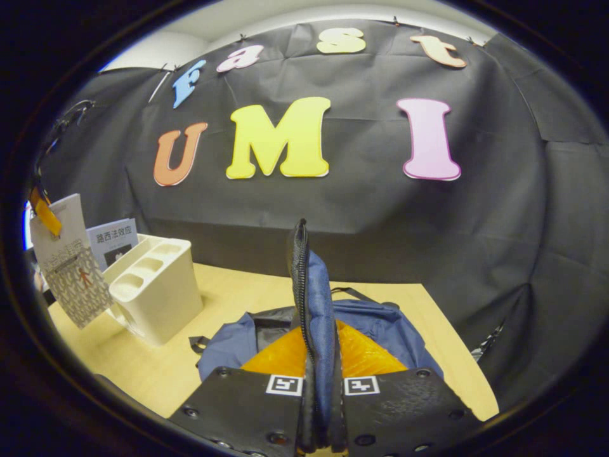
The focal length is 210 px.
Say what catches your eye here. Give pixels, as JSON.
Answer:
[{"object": "schoolbag", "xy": [363, 330]}]

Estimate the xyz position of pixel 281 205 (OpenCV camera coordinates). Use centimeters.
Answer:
(-6.9, -7.8, 62.4)

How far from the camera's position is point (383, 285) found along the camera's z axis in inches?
24.24

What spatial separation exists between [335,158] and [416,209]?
277 millimetres

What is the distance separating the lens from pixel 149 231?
0.835 metres

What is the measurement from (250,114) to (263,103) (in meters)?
0.064

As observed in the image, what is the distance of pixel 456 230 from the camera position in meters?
0.502

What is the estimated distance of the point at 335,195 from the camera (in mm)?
574

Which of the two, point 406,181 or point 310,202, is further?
point 310,202

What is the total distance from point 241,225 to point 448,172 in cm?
64.8

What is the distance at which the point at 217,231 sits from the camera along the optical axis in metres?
0.704

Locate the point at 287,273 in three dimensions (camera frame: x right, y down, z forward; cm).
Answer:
(-5.6, 16.5, 67.5)

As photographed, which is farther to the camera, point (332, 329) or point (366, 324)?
point (366, 324)

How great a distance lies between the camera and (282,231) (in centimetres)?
63.2

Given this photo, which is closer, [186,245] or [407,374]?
[407,374]

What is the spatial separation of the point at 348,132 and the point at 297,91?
0.268m

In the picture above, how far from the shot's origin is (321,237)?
1.988 ft

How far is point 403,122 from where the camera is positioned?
0.478 m
